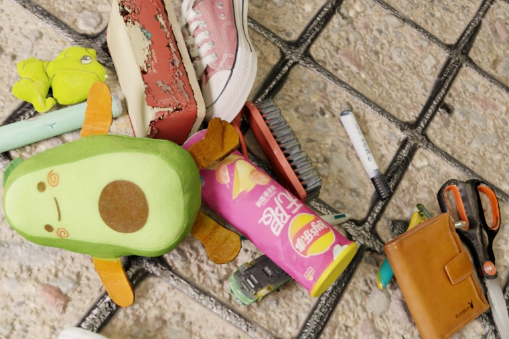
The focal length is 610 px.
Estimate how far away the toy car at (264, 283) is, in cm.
67.0
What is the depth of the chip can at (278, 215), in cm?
66.1
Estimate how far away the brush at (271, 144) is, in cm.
72.6
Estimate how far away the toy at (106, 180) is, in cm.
61.4
